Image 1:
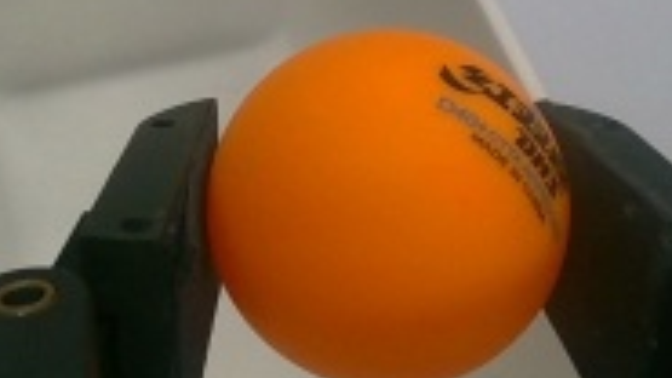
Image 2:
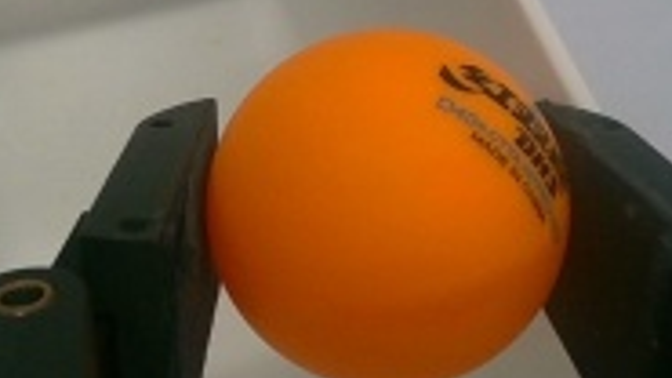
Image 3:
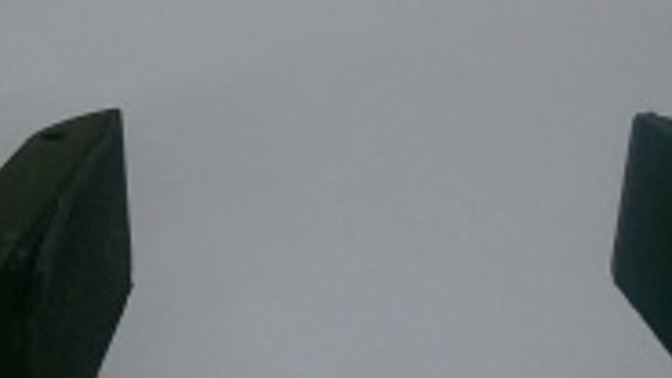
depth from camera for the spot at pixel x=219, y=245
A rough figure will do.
about 0.25 meters
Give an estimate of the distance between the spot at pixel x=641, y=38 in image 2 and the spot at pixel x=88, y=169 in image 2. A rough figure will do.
about 0.16 meters
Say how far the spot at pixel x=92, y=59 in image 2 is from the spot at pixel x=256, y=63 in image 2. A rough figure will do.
about 0.04 meters
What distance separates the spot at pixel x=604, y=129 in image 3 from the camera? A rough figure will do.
about 0.31 meters
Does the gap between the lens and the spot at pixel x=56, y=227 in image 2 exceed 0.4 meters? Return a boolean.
false
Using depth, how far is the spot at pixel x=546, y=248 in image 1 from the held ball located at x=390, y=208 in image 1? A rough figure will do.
about 0.02 meters
